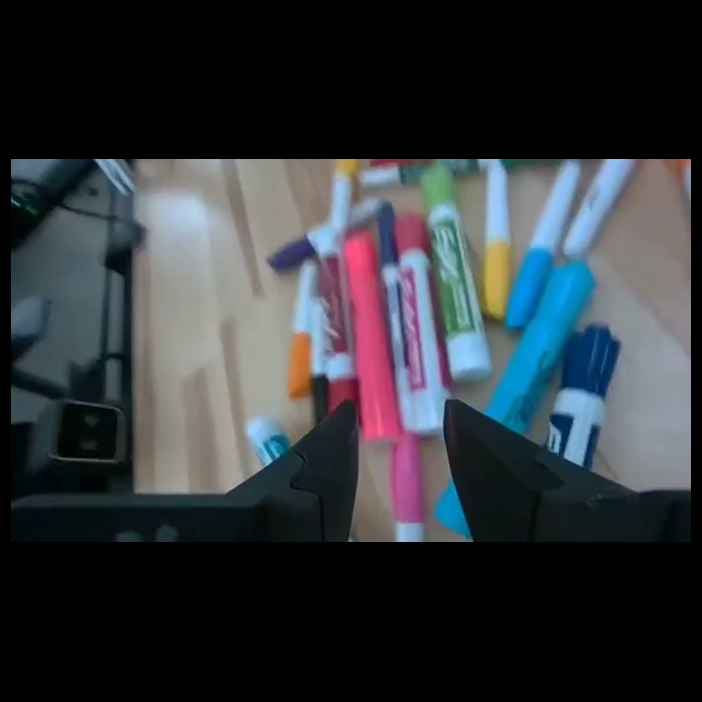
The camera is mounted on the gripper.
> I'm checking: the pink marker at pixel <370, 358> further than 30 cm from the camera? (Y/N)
N
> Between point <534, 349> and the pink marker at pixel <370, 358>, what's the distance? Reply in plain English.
I get 7.5 cm.
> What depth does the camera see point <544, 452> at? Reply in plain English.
It's 7.0 cm away.
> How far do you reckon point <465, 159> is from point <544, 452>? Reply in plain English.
~18.5 cm
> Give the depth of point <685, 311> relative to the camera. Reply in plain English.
13.9 cm or so.
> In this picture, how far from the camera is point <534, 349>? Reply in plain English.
That's 14.8 cm.
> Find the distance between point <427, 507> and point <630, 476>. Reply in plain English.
My estimate is 7.9 cm.
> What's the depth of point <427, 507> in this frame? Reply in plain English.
Somewhere near 16.5 cm.
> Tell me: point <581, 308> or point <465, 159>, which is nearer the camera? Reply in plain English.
Point <581, 308> is closer.
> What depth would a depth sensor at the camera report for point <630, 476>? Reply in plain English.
It's roughly 13.2 cm from the lens.
